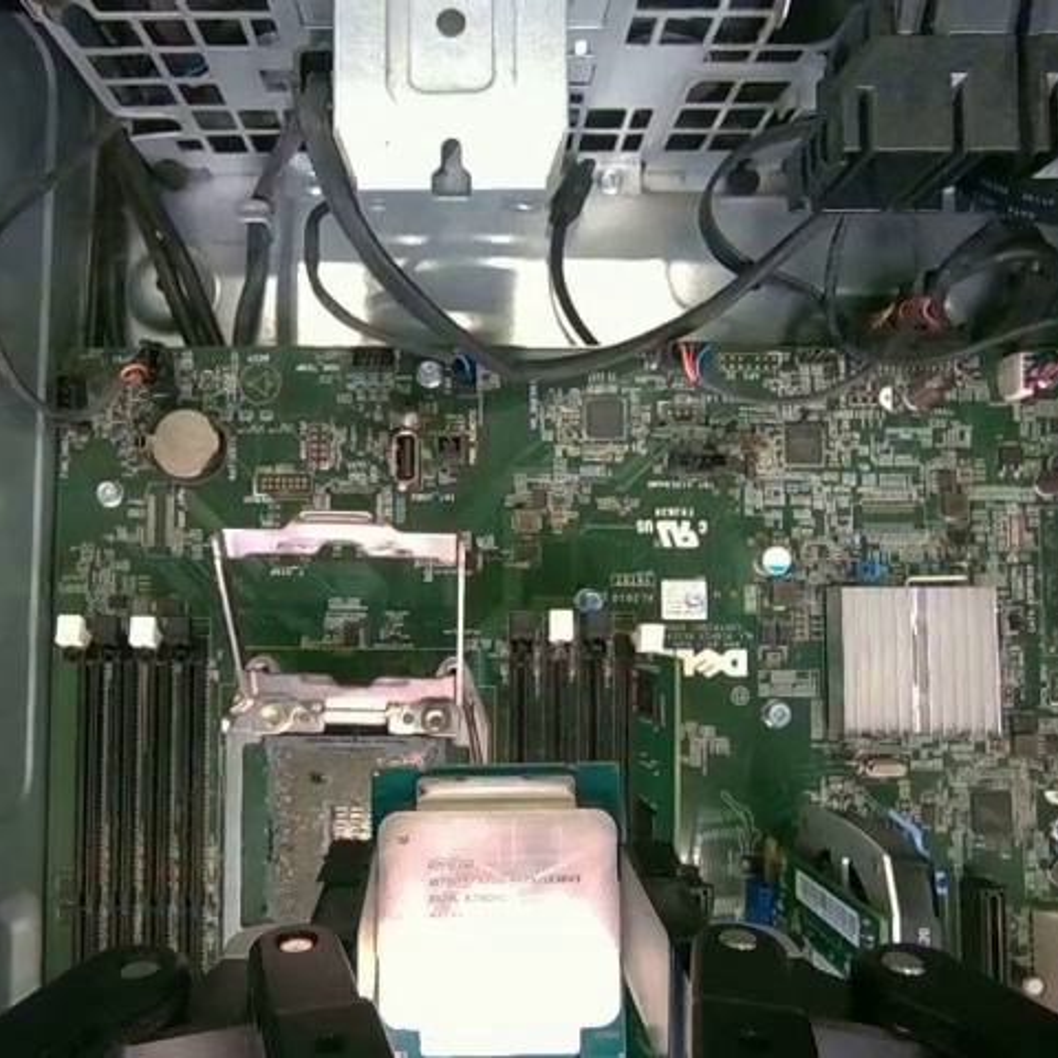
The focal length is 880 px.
depth from camera for the silver heatsink at 913,651
The range from the camera to the silver heatsink at 913,651 is 0.240 metres.

How much jaw opening does the silver heatsink at 913,651 require?
Measured across, the silver heatsink at 913,651 comes to 0.047 metres.

